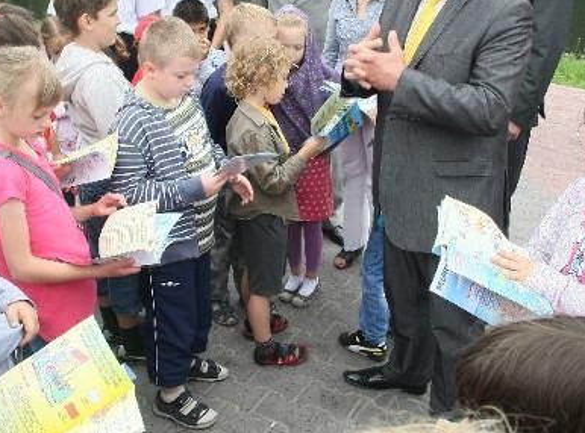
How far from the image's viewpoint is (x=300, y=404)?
10.6ft

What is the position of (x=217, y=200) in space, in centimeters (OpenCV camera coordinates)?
(-41, -9, 347)

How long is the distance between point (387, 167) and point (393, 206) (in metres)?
0.18

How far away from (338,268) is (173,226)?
6.66 feet

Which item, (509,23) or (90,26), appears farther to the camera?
(90,26)

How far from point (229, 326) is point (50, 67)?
6.54 feet

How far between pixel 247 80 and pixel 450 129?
1.08 m

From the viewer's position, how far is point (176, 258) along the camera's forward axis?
2.89 meters

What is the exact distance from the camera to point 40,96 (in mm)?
2376

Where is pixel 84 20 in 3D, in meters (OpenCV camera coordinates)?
(-1.04, -0.98, 3.11)

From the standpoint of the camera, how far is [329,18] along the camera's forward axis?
451 cm

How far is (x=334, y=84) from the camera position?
3.83 metres

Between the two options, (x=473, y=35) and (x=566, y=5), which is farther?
(x=566, y=5)

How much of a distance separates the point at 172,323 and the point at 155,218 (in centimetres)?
72

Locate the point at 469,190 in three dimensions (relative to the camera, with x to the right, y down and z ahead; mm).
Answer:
(770, -117, 2690)

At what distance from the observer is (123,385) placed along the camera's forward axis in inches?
67.6

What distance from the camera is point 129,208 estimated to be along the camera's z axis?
2529 millimetres

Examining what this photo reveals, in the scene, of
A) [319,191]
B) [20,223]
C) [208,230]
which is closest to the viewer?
[20,223]

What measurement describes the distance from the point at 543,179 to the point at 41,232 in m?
5.26

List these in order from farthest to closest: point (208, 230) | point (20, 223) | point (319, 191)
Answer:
point (319, 191)
point (208, 230)
point (20, 223)

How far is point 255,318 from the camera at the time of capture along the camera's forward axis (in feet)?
11.6

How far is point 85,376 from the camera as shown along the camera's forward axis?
1.73 metres

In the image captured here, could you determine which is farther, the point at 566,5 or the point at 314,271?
the point at 314,271
